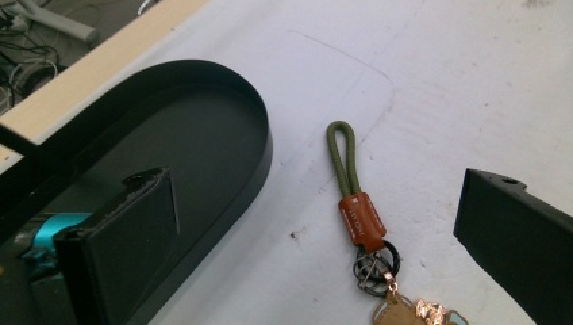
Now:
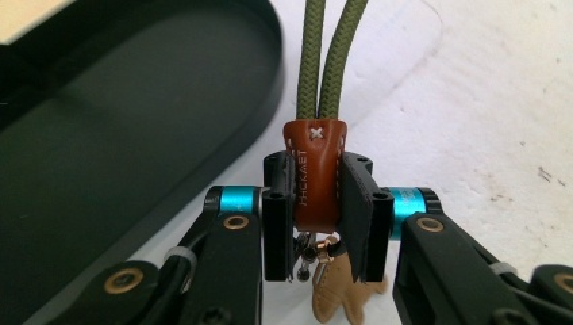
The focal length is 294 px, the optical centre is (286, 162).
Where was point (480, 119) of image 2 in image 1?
[435, 159]
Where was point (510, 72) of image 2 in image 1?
[451, 118]
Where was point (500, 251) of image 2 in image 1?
[469, 266]
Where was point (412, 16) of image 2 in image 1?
[368, 82]
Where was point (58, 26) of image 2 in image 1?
[81, 123]
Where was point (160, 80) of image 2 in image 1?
[167, 157]
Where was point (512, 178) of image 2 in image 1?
hidden
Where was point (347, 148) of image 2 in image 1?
[331, 195]
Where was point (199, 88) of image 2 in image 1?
[201, 160]
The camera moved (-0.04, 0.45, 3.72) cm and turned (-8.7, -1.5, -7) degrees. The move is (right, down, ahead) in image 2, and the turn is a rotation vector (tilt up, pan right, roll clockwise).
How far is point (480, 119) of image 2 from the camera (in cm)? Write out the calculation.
Match in image 1: (435, 159)
Lens distortion: small
With the camera's turn undone = (435, 159) rotated by (8.7, 1.5, 7) degrees = (448, 133)
Disparity in x = 448 - 480 = -32 px
Pixels from centre = 448 - 286 = 162 px
Depth = (focal length * move right - pixels from centre * move ahead) / disparity = (294 * (-0.04) - 162 * 3.72) / (-32) = (-11.76 - 602.64) / (-32) = -614.4 / (-32) = 19.2 cm
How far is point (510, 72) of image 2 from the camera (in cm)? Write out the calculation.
Match in image 1: (451, 118)
Lens distortion: small
With the camera's turn undone = (451, 118) rotated by (8.7, 1.5, 7) degrees = (474, 92)
Disparity in x = 474 - 510 = -36 px
Pixels from centre = 474 - 286 = 188 px
Depth = (focal length * move right - pixels from centre * move ahead) / disparity = (294 * (-0.04) - 188 * 3.72) / (-36) = (-11.76 - 699.36) / (-36) = -711.12 / (-36) = 19.8 cm
